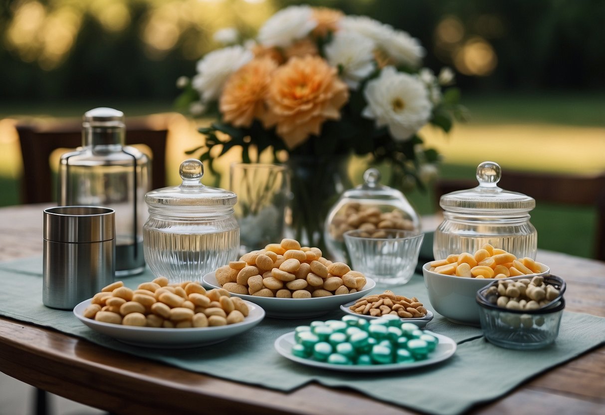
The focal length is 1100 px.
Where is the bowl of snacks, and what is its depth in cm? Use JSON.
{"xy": [167, 314], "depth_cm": 105.8}
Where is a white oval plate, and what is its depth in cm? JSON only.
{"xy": [172, 333], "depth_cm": 105.0}
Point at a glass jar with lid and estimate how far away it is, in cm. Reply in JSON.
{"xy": [190, 227], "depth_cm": 127.7}
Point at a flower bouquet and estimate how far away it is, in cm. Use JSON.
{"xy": [322, 102], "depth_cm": 147.7}
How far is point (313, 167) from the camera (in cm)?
156.1
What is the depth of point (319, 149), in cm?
153.8
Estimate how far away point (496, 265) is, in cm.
117.7
